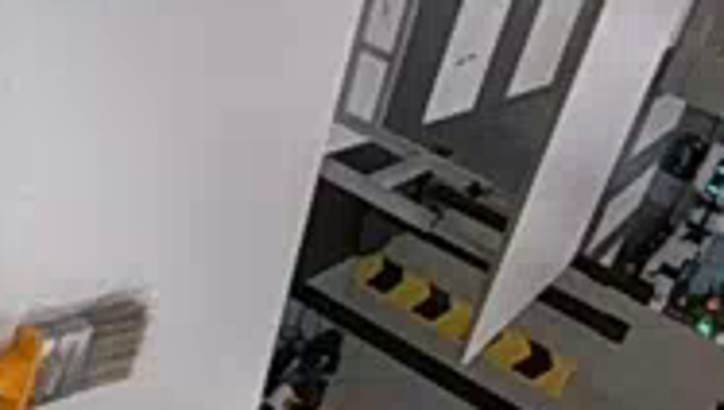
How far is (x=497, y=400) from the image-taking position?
5.944 ft

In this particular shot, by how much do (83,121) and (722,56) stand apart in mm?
7410

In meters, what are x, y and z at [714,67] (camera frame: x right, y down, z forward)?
(2.790, -1.090, 6.468)

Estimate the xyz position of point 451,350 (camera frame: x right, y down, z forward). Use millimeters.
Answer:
(297, 478, 2738)

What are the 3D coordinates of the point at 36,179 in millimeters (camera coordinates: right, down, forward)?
(-153, -12, 409)

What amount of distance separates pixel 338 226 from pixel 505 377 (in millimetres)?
722

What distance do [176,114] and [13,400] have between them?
0.173 m

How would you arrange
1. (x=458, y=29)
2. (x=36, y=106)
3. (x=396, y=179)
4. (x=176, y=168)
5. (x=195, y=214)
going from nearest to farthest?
(x=36, y=106)
(x=176, y=168)
(x=195, y=214)
(x=396, y=179)
(x=458, y=29)

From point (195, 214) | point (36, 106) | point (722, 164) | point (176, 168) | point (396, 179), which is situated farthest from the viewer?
point (722, 164)

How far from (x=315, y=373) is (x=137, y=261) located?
2.372m

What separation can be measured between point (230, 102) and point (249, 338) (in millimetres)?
236

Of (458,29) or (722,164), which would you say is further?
(722,164)

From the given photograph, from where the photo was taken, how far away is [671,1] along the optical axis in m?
1.461

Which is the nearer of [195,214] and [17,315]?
[17,315]

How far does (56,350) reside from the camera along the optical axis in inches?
17.74

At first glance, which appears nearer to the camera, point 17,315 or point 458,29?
point 17,315

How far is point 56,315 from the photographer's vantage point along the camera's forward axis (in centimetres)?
46.5

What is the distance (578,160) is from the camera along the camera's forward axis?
4.646ft

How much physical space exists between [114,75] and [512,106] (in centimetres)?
319.1

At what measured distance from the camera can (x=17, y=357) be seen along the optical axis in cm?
43.8

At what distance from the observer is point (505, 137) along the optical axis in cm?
360.8

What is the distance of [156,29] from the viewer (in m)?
0.430

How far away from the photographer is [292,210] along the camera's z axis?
0.636m
